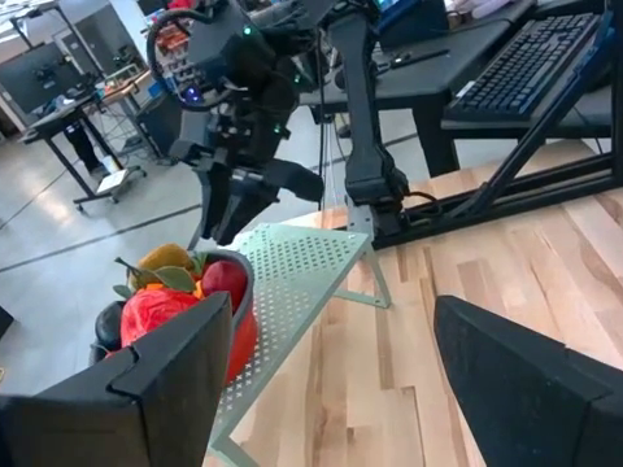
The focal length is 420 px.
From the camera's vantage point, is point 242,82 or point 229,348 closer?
point 229,348

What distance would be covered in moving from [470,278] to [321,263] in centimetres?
22.9

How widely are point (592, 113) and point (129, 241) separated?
127.34 inches

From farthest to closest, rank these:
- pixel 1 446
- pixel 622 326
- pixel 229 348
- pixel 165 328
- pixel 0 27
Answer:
pixel 0 27 → pixel 622 326 → pixel 229 348 → pixel 165 328 → pixel 1 446

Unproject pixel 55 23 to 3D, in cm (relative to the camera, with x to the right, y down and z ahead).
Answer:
(-281.1, -229.6, 447.2)

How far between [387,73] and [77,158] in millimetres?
4536

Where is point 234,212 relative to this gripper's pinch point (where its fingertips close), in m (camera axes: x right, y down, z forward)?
(-0.088, -0.043, 0.331)

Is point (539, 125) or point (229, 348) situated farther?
point (539, 125)

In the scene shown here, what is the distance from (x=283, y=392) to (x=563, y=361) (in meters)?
0.558

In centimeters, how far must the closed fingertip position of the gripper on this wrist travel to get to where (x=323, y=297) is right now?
40.0

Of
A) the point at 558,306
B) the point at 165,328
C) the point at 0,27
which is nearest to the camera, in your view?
the point at 165,328

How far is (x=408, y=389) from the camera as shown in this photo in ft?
1.698

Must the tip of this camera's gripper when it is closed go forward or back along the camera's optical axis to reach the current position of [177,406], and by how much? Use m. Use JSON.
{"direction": "back", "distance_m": 0.040}

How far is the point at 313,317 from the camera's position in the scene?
1.616 feet

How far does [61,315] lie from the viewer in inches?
110.51

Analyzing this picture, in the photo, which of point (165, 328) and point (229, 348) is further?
point (229, 348)

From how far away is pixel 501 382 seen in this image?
79 mm

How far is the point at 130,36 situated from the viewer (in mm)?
4786

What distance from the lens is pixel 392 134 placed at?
2.839m

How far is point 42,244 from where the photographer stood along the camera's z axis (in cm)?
405.5

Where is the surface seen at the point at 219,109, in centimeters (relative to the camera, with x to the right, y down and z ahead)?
(-9.0, -12.2, 41.1)

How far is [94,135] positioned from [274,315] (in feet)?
14.899

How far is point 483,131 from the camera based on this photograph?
0.839m

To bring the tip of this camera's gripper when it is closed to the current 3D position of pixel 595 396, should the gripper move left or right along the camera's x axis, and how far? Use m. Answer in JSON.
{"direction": "right", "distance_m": 0.034}

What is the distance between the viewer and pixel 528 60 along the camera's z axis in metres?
0.884

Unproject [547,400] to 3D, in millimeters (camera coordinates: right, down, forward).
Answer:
(37, 26, 67)

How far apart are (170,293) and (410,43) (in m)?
1.001
